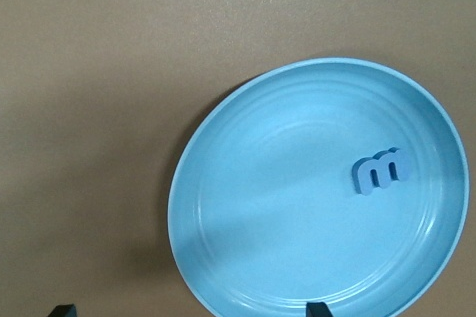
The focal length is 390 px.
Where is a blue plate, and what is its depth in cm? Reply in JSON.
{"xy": [321, 183], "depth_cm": 26.4}
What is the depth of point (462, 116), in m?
0.26
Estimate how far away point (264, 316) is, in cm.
27.8
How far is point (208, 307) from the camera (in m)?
0.26
